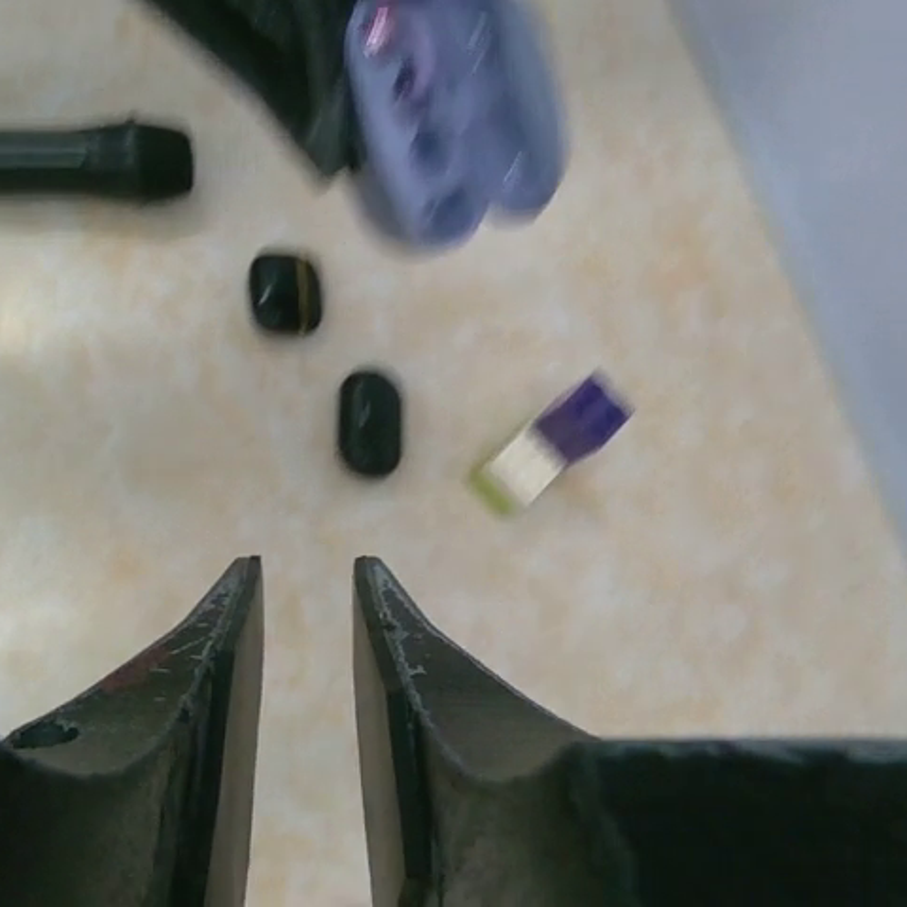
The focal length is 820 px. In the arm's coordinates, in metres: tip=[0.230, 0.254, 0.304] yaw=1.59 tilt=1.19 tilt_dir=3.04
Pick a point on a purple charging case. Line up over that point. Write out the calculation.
Purple charging case: at (450, 74)
Where the gripper would land: (150, 665)
Gap right in the picture: about 0.035 m
Gap up in the picture: about 0.122 m
Picture right, in the arm's axes = (cos(yaw), sin(yaw)) = (cos(1.59), sin(1.59)) = (-0.019, 1.000)
Picture up, in the arm's axes = (-sin(yaw), cos(yaw)) = (-1.000, -0.019)
Move = gap right * picture right + gap up * picture up = 0.035 * (-0.019, 1.000) + 0.122 * (-1.000, -0.019) = (-0.123, 0.033) m
New position = tip + move = (0.230, 0.254) + (-0.123, 0.033) = (0.107, 0.287) m
Distance to move = sqrt((-0.123)^2 + 0.033^2) = 0.127 m
Lined up before moving (within 0.02 m)? 0.127 >= 0.02, so no
